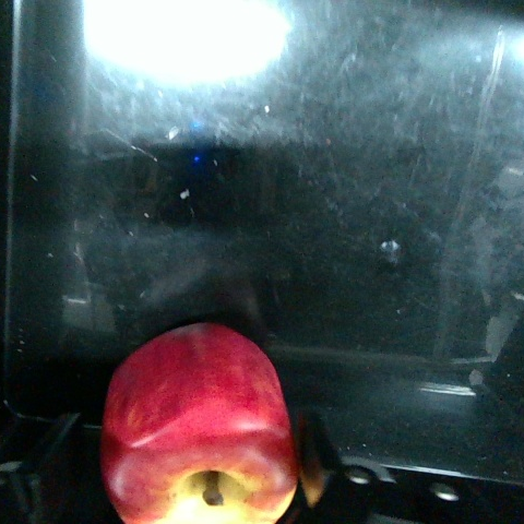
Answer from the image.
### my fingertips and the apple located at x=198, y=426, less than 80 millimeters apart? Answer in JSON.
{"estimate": true}

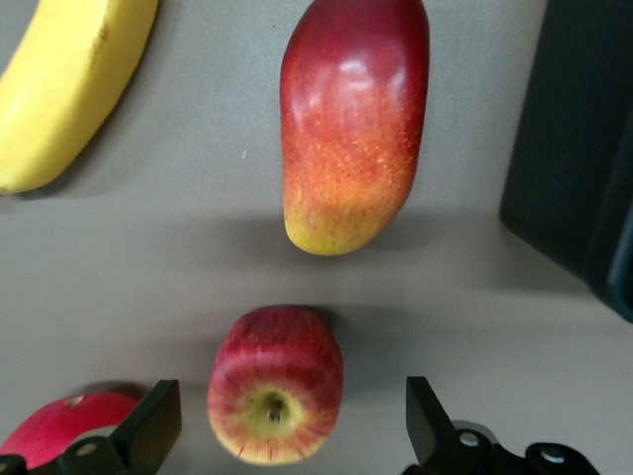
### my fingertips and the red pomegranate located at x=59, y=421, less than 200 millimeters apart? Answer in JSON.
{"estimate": true}

